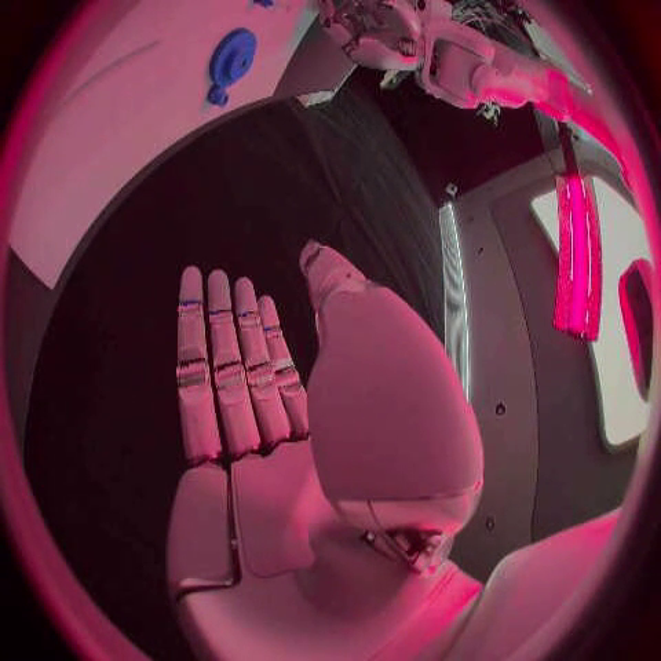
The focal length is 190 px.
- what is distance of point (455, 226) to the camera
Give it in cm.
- 209.2 cm
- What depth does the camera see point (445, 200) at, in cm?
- 224.6 cm
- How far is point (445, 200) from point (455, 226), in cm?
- 45.2 cm
